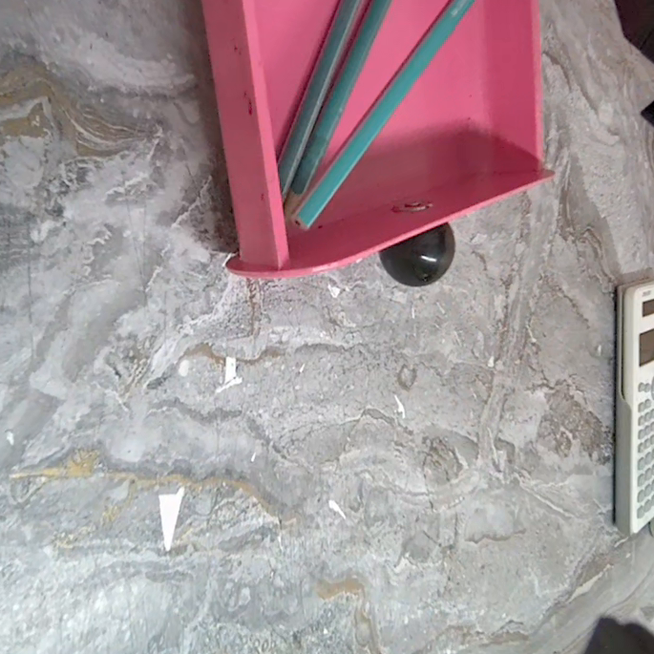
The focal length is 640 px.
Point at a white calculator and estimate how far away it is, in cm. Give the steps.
Pixel: (643, 406)
Edge pixels: (643, 529), (647, 282)
Size in pixels = √((647 − 643)² + (529 − 282)²) = 247 px
Actual size ≈ 17.0 cm
Distance = focal length × actual size ÷ size in pixels = 640 × 17.0 ÷ 247 = 44.0 cm
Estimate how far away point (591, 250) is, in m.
0.425
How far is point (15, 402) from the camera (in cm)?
17.8
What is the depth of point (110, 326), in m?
0.196
